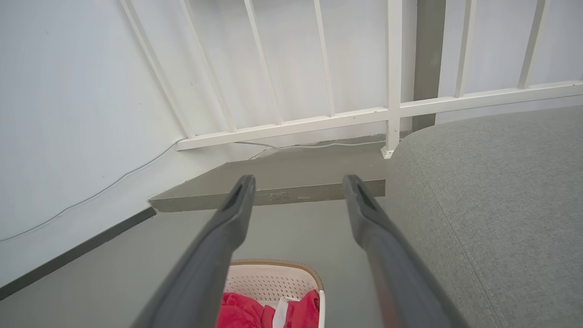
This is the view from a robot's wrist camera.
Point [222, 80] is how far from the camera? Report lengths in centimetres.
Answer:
about 96 cm
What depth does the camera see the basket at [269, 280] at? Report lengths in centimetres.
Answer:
about 50 cm
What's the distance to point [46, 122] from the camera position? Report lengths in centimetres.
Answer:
about 67 cm
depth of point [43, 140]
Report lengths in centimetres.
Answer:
about 68 cm
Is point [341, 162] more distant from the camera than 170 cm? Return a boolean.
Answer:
false
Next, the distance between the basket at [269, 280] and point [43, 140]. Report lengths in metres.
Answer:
about 0.85 m
